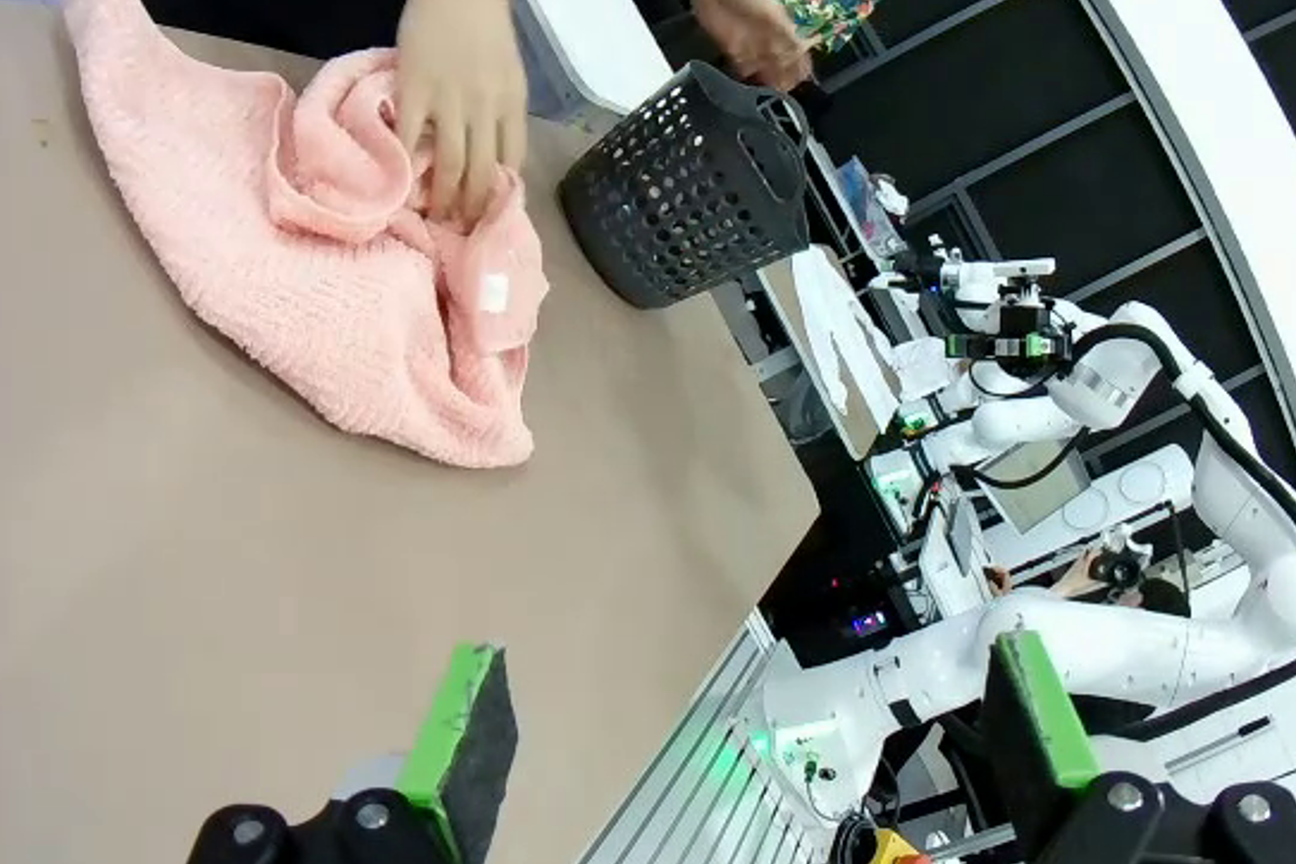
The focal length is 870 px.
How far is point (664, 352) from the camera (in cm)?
95.9
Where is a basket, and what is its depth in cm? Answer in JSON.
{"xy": [681, 187], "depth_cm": 83.2}
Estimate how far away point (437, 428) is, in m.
0.515
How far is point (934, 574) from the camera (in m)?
2.099
